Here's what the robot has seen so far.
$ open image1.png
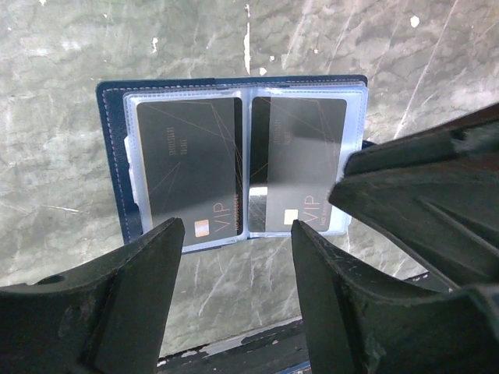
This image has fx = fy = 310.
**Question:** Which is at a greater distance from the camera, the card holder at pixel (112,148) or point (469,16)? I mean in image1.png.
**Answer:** Point (469,16), it's more distant.

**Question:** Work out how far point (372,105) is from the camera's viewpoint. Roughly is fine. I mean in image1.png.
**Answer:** 208 millimeters or so.

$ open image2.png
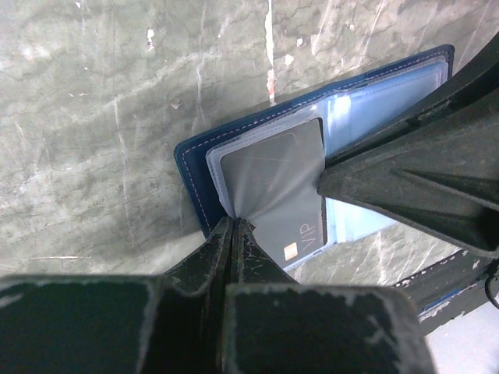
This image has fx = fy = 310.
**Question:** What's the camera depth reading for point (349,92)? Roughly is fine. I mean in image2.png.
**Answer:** Around 145 millimeters.

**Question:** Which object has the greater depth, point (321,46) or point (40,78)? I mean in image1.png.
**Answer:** Point (321,46), by depth.

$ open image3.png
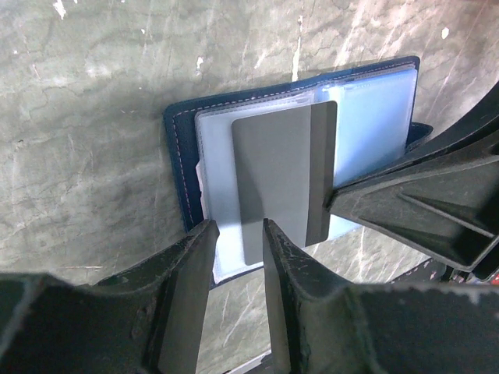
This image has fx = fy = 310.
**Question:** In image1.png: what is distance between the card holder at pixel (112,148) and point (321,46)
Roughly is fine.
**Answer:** The distance is about 131 millimeters.

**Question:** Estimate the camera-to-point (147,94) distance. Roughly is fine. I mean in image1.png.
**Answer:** Roughly 145 millimeters.

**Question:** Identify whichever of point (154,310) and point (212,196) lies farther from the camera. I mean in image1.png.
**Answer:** That's point (212,196).

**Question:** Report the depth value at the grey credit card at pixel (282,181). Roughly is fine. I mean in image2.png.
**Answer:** 146 millimeters from the camera.

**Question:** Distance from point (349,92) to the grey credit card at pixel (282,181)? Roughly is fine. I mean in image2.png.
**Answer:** 53 millimeters or so.

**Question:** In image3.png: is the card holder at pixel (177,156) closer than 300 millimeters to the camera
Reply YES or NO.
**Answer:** YES

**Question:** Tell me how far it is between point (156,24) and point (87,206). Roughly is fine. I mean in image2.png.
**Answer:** About 76 millimeters.

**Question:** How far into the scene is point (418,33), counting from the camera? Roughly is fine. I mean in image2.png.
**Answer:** It's 159 millimeters away.

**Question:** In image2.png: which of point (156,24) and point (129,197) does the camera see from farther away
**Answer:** Point (129,197), by depth.

